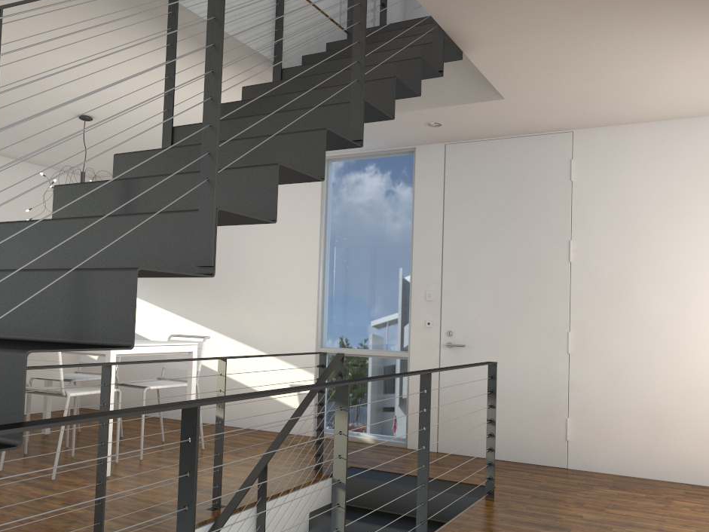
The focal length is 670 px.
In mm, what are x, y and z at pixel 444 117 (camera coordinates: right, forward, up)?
(565, 4228, 935)

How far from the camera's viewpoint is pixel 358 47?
233cm

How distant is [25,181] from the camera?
5.91 metres

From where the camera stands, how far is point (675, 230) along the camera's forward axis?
4.04 metres

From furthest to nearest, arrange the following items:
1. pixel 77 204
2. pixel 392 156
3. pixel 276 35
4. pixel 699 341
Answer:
pixel 392 156, pixel 699 341, pixel 276 35, pixel 77 204

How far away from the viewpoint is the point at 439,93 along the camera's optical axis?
13.3ft

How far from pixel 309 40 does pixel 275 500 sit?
2.47m

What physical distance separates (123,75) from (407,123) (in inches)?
68.5

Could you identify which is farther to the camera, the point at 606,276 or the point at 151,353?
the point at 606,276

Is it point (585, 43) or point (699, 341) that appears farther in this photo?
point (699, 341)

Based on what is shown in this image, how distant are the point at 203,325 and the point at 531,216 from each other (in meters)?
2.90

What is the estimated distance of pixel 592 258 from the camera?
4258 millimetres

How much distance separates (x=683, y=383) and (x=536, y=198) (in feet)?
4.81

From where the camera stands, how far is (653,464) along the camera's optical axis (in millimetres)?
3979

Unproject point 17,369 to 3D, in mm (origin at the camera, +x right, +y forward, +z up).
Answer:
(-591, 1177, -182)

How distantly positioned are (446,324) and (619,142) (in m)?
1.64

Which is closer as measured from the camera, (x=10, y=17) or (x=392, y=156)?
(x=10, y=17)

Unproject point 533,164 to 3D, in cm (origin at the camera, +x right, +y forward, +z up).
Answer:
(120, 449, 68)

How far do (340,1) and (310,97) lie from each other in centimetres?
176

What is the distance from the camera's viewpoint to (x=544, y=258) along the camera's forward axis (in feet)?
14.4

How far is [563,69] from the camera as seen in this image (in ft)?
11.1

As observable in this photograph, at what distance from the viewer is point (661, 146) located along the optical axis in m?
4.13

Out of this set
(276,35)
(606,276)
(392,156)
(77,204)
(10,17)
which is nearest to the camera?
(77,204)
